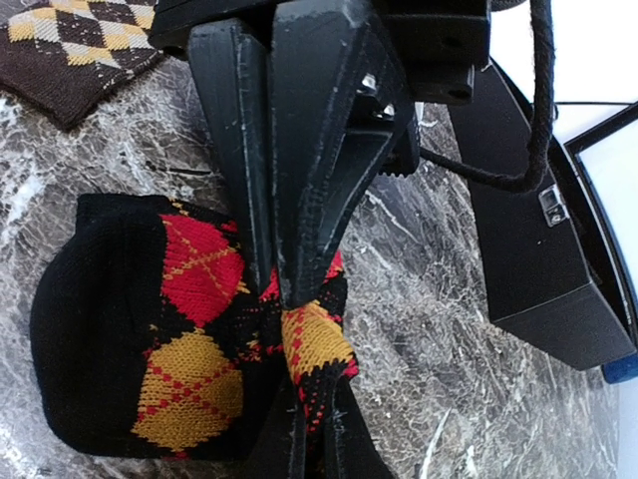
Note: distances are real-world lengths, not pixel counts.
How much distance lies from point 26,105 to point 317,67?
4.64 inches

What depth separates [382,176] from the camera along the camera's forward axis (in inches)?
8.04

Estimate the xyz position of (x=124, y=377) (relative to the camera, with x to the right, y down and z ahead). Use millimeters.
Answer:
(-48, 36, 74)

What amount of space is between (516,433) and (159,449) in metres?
0.221

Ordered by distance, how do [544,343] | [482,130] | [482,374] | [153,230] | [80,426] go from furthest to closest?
1. [482,130]
2. [544,343]
3. [482,374]
4. [153,230]
5. [80,426]

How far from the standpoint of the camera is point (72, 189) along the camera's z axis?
97mm

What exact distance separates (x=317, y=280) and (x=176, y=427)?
5.8 centimetres

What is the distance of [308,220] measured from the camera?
8.2cm

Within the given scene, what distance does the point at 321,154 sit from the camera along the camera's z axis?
0.074 m

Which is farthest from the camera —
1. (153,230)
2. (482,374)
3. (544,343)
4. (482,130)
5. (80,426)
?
(482,130)

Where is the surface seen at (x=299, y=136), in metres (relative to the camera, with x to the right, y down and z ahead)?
(-0.002, -0.022, 0.073)

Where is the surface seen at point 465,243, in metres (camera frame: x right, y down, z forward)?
(0.113, 0.005, 0.230)

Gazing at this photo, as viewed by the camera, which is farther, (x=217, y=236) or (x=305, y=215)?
(x=217, y=236)

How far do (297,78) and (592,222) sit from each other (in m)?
0.471

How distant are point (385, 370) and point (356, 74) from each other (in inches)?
4.69

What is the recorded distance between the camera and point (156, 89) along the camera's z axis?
0.135m

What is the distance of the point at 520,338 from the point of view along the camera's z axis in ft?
0.734

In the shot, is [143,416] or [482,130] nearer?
[143,416]

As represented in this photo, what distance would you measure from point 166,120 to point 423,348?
0.526 ft

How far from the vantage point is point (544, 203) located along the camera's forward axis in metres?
0.197

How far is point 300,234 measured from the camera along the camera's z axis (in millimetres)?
83

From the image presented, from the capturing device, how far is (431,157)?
0.176 meters
